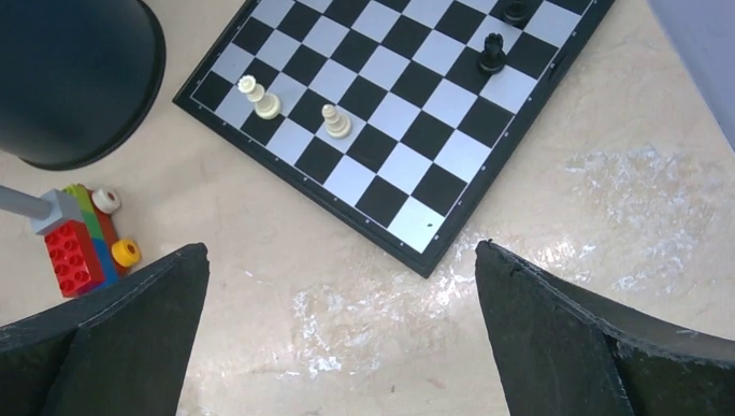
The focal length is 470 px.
nearer item, the spot at pixel (159, 335) vs the spot at pixel (357, 349):
The spot at pixel (159, 335)
distant one of the spot at pixel (172, 242), the spot at pixel (525, 232):
The spot at pixel (172, 242)
the spot at pixel (660, 166) z distance from camera:
15 in
estimated depth of the spot at pixel (221, 232):
18 in
camera depth of the spot at pixel (147, 6):
21 in
the spot at pixel (221, 232) / the spot at pixel (525, 232) distance:
11 in
